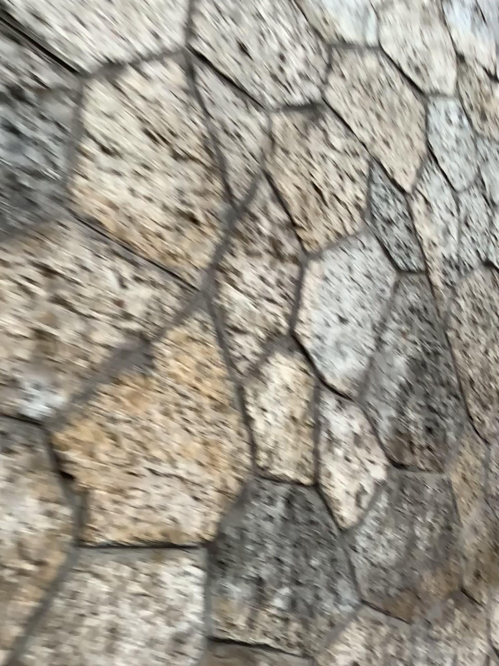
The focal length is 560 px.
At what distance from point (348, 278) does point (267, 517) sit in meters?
0.66

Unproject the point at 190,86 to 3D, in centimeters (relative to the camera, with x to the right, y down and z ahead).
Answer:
(-13, -52, 121)

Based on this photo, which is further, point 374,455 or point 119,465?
point 374,455

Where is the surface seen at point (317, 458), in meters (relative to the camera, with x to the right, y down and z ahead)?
(0.17, 0.33, 1.39)

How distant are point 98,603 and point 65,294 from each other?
22.2 inches

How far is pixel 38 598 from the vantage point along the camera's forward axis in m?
0.94

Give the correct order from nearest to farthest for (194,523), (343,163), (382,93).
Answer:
(194,523)
(343,163)
(382,93)

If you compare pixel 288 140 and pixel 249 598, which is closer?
pixel 249 598

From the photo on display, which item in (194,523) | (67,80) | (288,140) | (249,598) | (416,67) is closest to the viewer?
(67,80)

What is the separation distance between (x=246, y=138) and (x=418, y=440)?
3.33ft

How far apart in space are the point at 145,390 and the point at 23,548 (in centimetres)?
34

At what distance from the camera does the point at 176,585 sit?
1116 mm

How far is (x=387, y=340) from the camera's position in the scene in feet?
5.31

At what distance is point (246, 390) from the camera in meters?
1.27

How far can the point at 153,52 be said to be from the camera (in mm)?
1150

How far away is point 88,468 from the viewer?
3.31ft

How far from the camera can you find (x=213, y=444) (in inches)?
47.2

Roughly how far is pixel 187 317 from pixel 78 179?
34 centimetres

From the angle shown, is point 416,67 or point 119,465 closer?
point 119,465

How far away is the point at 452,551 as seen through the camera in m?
1.76

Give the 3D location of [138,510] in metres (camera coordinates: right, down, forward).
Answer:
(-0.21, 0.35, 1.07)

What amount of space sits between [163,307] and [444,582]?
128 centimetres

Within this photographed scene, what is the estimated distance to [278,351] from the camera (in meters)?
1.33
